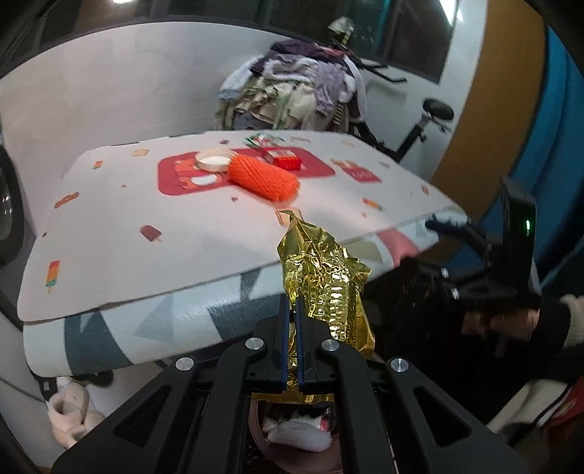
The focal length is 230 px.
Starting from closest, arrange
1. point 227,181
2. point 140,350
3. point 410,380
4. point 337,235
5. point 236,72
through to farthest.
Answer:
point 410,380 → point 140,350 → point 337,235 → point 227,181 → point 236,72

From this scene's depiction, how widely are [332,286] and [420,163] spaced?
1.577m

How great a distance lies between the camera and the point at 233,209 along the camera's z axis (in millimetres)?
324

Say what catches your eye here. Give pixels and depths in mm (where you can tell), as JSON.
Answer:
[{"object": "orange foam net", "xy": [263, 179]}, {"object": "crumpled gold foil wrapper", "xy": [325, 277], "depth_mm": 143}, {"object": "white lid", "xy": [215, 160], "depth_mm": 429}, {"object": "exercise bike", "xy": [420, 131], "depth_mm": 1033}, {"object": "table", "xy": [146, 204], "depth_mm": 294}, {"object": "red box", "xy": [287, 160], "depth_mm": 442}]

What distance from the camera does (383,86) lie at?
4.117 feet

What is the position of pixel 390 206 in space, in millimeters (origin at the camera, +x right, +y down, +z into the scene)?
(209, -75, 432)

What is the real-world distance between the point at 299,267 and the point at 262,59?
1.208 metres

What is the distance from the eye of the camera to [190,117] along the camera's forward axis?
1.034 metres

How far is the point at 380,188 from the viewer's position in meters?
0.490

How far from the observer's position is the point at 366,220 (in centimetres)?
37.2

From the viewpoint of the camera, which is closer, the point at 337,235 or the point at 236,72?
the point at 337,235

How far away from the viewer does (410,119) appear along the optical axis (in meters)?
1.233

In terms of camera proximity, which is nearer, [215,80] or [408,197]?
[408,197]

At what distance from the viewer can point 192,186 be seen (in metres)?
0.352

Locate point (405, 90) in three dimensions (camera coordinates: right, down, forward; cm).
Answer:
(81.1, -107.0, 115.6)

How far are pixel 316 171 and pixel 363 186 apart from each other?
0.360 feet

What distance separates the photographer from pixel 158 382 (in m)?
0.055

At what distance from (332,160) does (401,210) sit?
227mm
